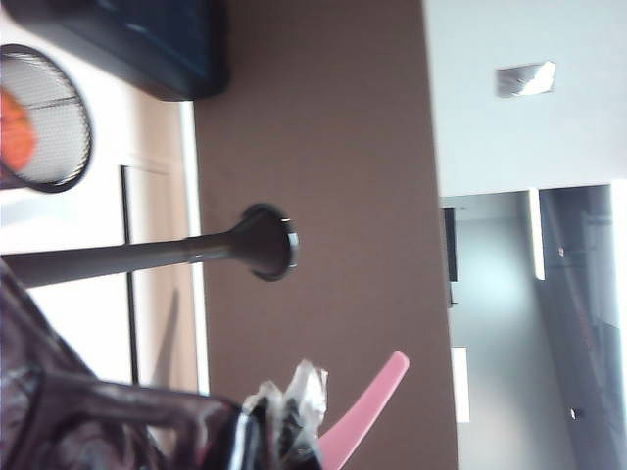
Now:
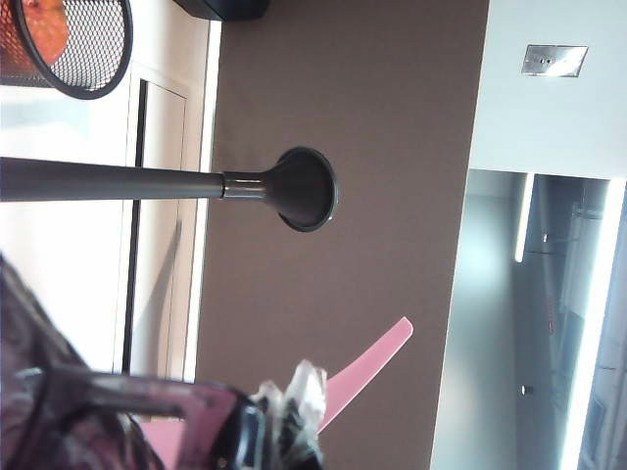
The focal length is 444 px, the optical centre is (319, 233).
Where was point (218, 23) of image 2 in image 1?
[189, 102]
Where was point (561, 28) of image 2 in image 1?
[529, 50]
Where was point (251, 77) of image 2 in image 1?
[226, 146]
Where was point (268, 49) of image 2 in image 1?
[238, 118]
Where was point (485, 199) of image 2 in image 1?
[493, 222]
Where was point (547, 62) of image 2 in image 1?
[519, 82]
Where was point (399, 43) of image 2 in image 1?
[355, 93]
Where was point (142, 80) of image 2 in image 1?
[121, 166]
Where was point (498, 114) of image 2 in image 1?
[484, 139]
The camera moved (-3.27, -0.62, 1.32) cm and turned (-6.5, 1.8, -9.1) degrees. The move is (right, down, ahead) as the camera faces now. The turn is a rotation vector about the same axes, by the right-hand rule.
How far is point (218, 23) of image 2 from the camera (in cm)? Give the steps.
Same point in image 1: (189, 102)
Lens distortion: small
With the camera's turn undone = (189, 102) rotated by (6.5, -1.8, 9.1) degrees = (195, 22)
Disparity in x = 195 - 218 = -23 px
Pixels from centre = 195 - 319 = -124 px
Depth = (focal length × move right - pixels from centre × move ahead) / disparity = (444 × (-3.27) - (-124) × 1.32) / (-23) = (-1451.88 - (-163.68)) / (-23) = -1288.2 / (-23) = 56.0 cm
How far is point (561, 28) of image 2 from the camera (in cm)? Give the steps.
Same point in image 1: (529, 50)
Lens distortion: small
With the camera's turn undone = (529, 50) rotated by (6.5, -1.8, 9.1) degrees = (553, 28)
Disparity in x = 553 - 561 = -8 px, too small to triangulate
Depth by eye ≈ 192.5 cm
